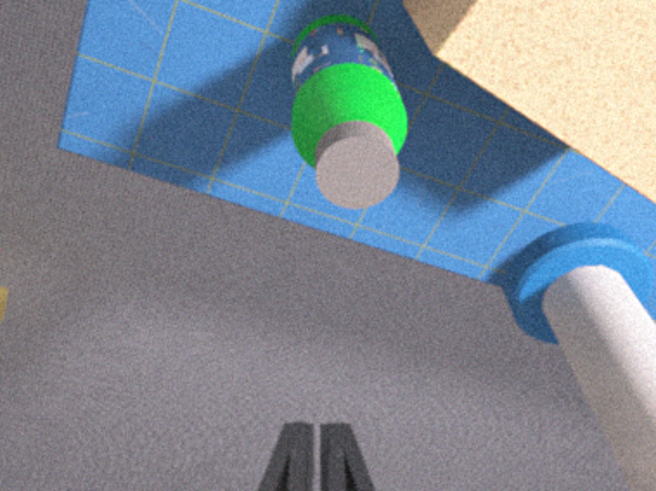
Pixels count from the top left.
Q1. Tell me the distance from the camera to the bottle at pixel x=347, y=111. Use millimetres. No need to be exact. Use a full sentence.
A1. The picture puts the bottle at pixel x=347, y=111 at a depth of 224 mm.

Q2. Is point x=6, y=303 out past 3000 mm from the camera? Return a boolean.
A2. false

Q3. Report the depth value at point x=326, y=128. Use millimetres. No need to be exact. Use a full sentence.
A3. Point x=326, y=128 appears at a camera distance of 225 mm.

